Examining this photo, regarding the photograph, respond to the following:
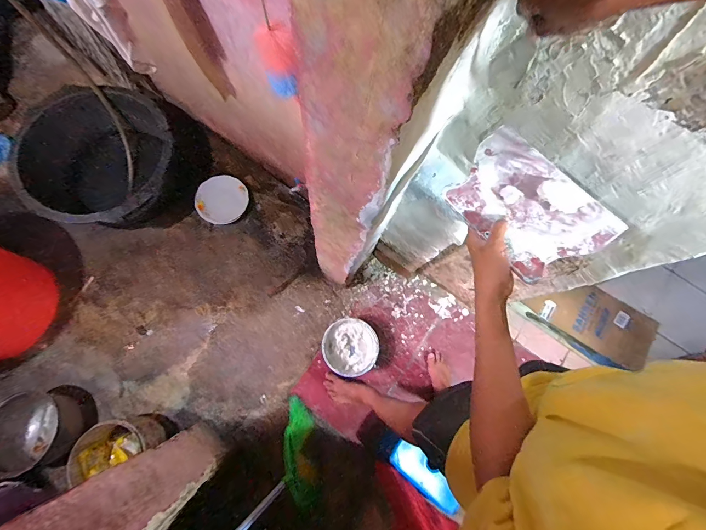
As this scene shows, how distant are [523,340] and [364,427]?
74.5 cm

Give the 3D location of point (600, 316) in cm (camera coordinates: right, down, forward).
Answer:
(114.1, 23.9, 153.0)

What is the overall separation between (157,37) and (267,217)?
70.4 centimetres

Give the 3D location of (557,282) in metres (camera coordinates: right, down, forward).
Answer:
(0.503, 0.043, 0.817)

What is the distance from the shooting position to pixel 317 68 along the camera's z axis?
334 millimetres

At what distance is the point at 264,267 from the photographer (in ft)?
4.62

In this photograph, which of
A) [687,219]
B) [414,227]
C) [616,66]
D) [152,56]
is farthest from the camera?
[152,56]

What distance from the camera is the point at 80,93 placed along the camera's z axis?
51.24 inches

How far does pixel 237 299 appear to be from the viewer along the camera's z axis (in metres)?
1.36

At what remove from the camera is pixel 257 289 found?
1.37 metres

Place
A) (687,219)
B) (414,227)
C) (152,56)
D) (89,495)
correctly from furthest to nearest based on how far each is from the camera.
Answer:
(152,56) → (414,227) → (89,495) → (687,219)

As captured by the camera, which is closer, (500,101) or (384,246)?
(500,101)

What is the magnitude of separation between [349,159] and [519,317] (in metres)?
1.26

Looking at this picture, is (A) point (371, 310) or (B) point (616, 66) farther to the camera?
(A) point (371, 310)

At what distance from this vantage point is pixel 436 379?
4.115 feet

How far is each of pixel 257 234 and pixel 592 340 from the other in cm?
157.5

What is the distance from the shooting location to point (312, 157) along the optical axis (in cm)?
50.0

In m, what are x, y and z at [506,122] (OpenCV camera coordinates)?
(0.241, -0.223, 0.520)

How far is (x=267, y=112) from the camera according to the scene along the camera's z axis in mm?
997

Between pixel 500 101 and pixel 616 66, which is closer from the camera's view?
pixel 616 66

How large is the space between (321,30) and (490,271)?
13.14 inches

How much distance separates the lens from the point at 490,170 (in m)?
0.48

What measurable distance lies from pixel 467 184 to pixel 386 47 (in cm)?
26.4
